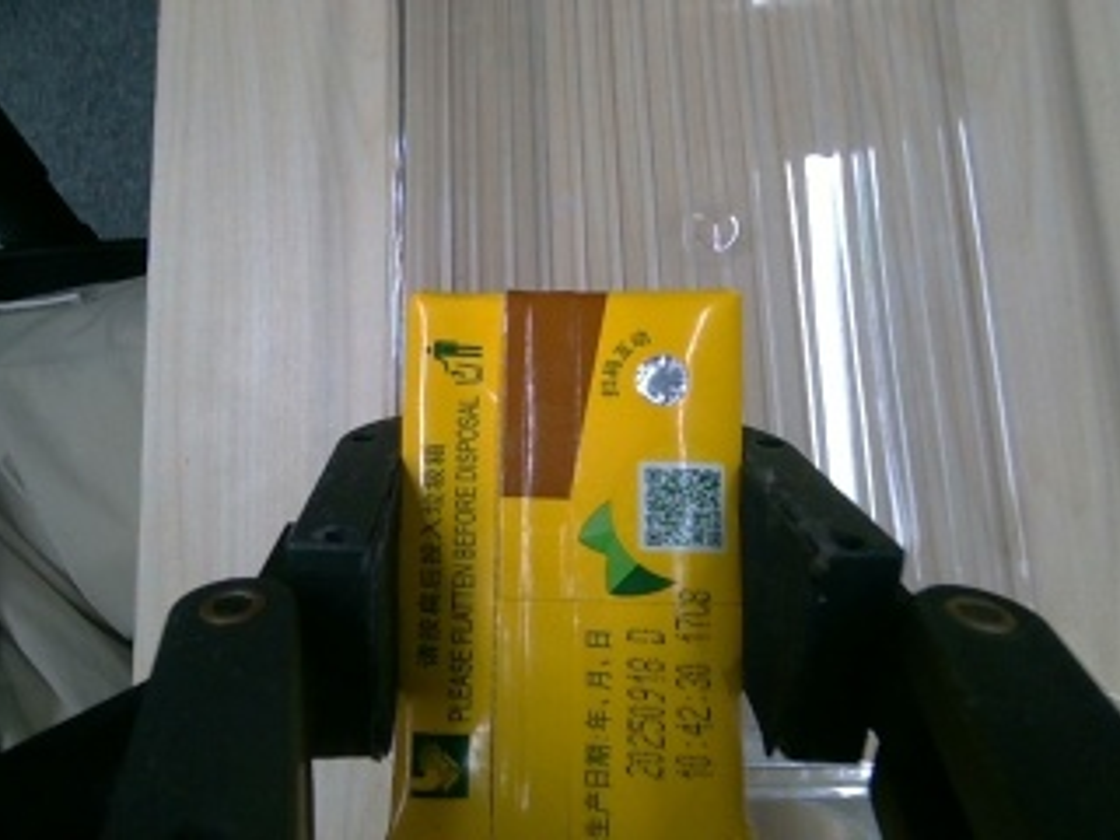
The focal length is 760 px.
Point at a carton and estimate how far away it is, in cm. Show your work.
Pixel: (575, 540)
Edge pixels: (400, 565), (740, 565)
Size in the image = 740 - 400 = 340 px
Actual size ≈ 3.2 cm
Depth = focal length * actual size / size in the image = 760 * 3.2 / 340 = 7.2 cm
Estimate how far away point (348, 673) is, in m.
0.066
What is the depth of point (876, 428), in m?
0.208
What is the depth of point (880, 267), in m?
0.217
